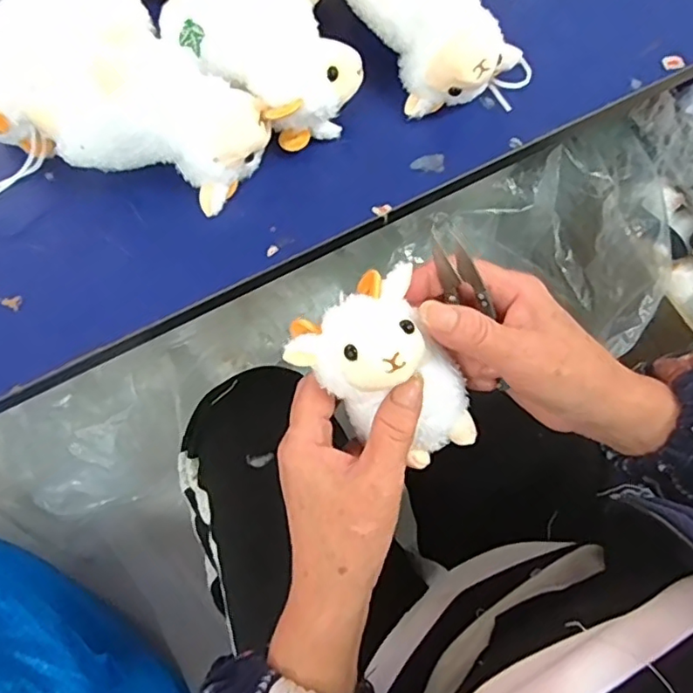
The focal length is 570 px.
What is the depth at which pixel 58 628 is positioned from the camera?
0.606 meters

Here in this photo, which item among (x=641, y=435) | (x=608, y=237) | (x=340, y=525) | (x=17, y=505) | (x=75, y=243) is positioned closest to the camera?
(x=340, y=525)

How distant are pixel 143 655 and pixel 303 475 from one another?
22.15 inches

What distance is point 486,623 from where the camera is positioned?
0.336m

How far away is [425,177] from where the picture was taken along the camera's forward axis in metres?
0.345

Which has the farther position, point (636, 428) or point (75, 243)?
point (75, 243)

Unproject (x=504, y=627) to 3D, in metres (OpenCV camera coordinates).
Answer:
(0.089, 0.158, 0.332)

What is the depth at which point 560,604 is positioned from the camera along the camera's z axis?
0.339 meters

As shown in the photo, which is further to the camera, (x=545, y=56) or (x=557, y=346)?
(x=545, y=56)

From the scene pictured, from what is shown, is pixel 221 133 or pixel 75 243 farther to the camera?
pixel 75 243

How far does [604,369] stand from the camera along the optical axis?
29.1 centimetres

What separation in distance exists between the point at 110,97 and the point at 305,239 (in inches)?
4.89

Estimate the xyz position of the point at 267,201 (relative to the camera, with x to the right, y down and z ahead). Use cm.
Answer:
(-4.7, -8.7, 33.9)

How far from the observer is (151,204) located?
0.342 meters

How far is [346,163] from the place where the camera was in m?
0.346

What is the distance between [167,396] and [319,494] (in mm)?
518

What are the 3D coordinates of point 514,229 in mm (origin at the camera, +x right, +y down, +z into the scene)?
(213, -149, 730)

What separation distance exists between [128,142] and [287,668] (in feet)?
0.896

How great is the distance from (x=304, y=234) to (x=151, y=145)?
3.76 inches

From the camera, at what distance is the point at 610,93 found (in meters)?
0.356

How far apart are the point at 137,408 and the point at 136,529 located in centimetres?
21.4

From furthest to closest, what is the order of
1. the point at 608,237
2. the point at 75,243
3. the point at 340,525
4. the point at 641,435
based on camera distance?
the point at 608,237 → the point at 75,243 → the point at 641,435 → the point at 340,525

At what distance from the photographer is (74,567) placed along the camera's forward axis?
2.586 ft
